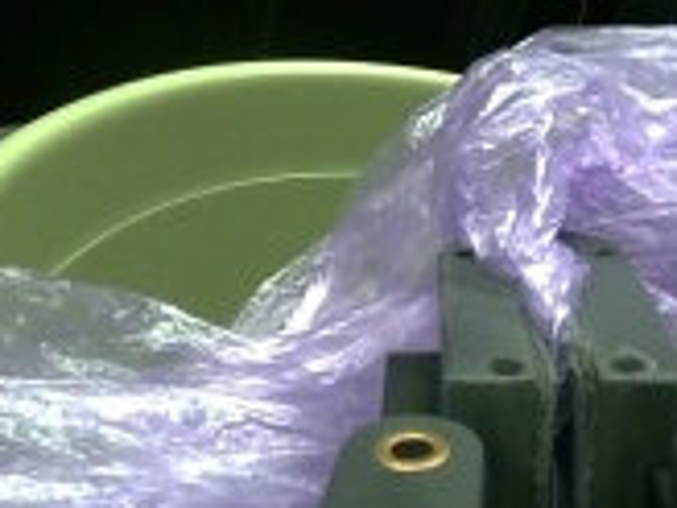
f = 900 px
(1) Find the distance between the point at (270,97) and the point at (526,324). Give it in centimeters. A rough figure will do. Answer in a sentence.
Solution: The Euclidean distance from the point at (270,97) to the point at (526,324) measures 16cm.
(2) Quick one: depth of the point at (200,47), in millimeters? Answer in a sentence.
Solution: The range from the camera to the point at (200,47) is 1495mm.
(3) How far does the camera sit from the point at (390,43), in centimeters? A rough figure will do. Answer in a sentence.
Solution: The camera is separated from the point at (390,43) by 163cm.
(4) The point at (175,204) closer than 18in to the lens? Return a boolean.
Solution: true
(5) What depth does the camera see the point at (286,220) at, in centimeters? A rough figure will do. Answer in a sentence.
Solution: The z-distance from the camera to the point at (286,220) is 25cm.
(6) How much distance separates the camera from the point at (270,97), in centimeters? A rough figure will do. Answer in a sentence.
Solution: Along the camera's viewing axis, the point at (270,97) is 23cm out.
